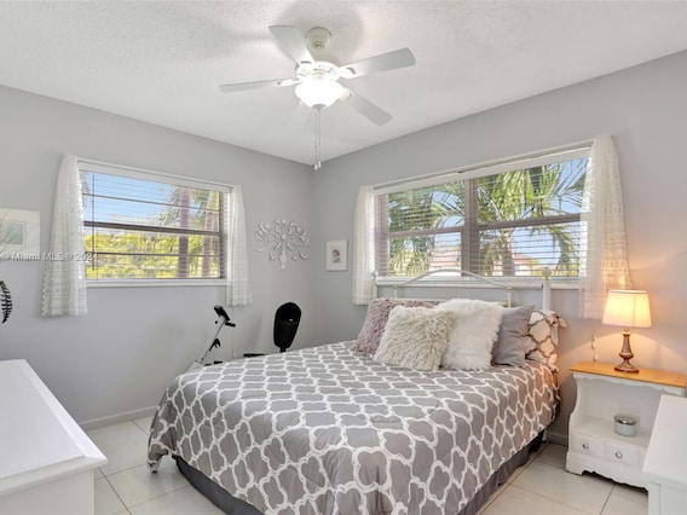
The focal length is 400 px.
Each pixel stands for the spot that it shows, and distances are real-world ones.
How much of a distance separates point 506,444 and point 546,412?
2.14 ft

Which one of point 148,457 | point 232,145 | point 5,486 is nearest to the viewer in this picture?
point 5,486

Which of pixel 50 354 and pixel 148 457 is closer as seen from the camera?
pixel 148 457

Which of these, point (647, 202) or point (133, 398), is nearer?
point (647, 202)

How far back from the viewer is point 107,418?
3.18 metres

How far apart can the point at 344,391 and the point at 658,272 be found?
83.3 inches

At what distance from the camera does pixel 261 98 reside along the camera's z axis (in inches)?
120

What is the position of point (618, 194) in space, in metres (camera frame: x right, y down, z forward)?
(1.80, -0.42, 2.69)

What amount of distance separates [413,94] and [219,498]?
2898mm

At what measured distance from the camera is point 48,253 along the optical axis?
292 cm

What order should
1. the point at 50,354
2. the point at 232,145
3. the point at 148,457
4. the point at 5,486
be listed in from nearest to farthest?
1. the point at 5,486
2. the point at 148,457
3. the point at 50,354
4. the point at 232,145

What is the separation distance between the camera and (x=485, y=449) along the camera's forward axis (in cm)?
196

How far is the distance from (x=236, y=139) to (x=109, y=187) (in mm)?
1248

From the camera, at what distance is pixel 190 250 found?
3.84 m

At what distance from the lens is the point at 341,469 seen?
1.40 meters

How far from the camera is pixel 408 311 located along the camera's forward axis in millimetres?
2932

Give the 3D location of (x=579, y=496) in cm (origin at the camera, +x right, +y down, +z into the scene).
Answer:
(129, 131, 224)

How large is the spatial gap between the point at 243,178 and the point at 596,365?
3469 mm

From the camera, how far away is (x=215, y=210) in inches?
159

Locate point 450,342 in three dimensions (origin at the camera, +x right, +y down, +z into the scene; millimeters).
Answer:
(702, 562, 2662)

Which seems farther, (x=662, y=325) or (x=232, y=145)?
(x=232, y=145)

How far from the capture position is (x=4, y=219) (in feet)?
8.95

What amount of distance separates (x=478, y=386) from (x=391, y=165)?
2479 millimetres
